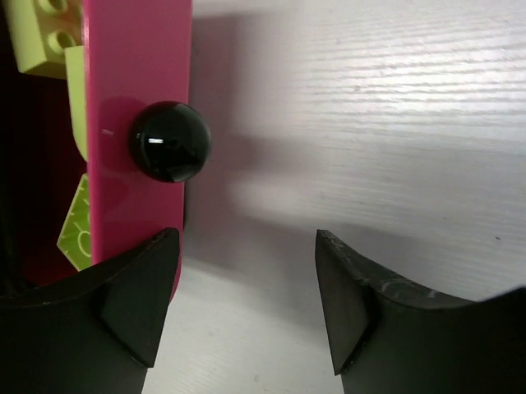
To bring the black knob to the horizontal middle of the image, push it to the right.
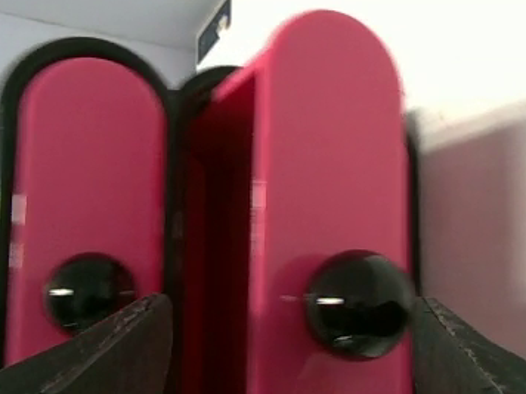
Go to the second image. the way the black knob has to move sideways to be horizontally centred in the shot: left.
